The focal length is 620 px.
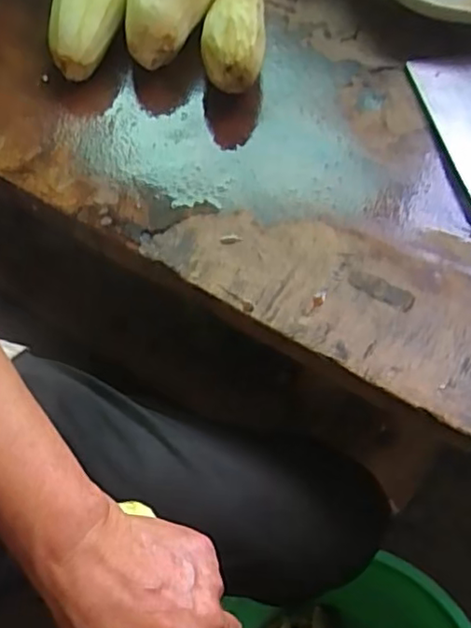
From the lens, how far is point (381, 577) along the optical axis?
2.312ft

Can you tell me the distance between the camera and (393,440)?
0.755 meters

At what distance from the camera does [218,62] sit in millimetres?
463

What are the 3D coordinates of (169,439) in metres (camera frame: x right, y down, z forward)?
(-0.046, 0.087, 0.417)

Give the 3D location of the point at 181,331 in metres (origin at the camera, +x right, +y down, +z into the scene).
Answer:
(-0.068, 0.025, 0.758)

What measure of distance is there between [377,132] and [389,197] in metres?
0.062

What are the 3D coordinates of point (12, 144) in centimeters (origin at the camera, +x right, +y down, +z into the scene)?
(-16.7, -12.4, 46.6)

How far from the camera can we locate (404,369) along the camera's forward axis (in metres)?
0.393

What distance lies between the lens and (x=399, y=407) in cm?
38.6

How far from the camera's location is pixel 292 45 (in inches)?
20.87

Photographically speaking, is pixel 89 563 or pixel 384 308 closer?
pixel 89 563

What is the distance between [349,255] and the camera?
0.430 meters

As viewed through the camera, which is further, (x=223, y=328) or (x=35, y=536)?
(x=223, y=328)

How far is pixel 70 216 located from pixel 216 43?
6.35 inches

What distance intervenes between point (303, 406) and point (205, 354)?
137mm

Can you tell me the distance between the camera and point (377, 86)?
1.660 ft

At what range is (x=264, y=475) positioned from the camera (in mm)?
419

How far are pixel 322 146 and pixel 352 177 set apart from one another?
0.110 ft

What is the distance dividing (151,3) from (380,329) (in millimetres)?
290

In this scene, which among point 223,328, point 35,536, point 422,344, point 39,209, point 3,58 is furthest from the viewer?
point 223,328

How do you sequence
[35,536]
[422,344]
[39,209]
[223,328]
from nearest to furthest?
[35,536] < [422,344] < [39,209] < [223,328]

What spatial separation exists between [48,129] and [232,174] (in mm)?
144

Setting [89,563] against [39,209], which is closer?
[89,563]
